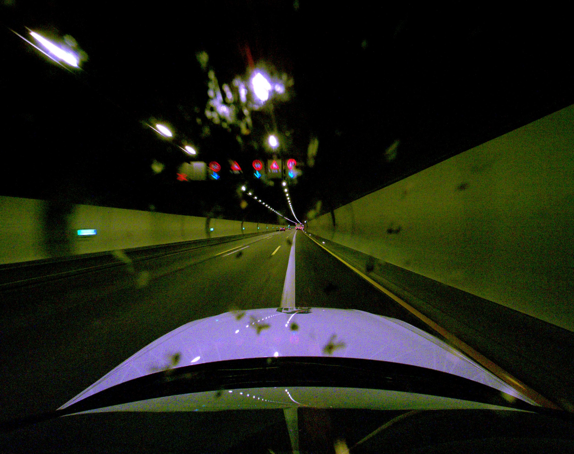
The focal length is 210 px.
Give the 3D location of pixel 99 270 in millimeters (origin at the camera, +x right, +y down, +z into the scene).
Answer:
(-7243, 1671, 8109)

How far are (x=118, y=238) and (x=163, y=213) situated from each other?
562 centimetres

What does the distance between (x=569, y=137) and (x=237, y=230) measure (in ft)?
155

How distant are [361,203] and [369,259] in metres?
4.08

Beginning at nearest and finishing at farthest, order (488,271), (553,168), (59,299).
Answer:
1. (553,168)
2. (488,271)
3. (59,299)

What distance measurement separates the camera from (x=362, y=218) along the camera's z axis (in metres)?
12.4

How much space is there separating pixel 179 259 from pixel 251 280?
20.3ft

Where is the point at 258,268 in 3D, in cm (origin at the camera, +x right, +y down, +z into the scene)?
(-123, 159, 812)

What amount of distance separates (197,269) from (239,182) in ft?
35.6

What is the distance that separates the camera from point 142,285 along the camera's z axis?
5.89 metres

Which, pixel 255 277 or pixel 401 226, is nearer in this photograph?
pixel 255 277

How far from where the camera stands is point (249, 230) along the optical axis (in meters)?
59.1

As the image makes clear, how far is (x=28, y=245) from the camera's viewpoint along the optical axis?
10.4 metres

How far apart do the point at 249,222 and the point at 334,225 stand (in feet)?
133

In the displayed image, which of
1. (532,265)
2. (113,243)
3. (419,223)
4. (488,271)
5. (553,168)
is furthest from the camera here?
(113,243)

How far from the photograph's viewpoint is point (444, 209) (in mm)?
5554

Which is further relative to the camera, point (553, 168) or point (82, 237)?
point (82, 237)

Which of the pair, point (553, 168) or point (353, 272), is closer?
point (553, 168)

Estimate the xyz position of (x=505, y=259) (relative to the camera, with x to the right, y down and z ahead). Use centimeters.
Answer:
(384, 60, 385)

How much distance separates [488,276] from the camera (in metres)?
4.09

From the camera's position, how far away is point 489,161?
414cm

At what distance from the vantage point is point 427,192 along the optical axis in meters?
6.20

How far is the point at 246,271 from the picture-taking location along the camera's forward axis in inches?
300
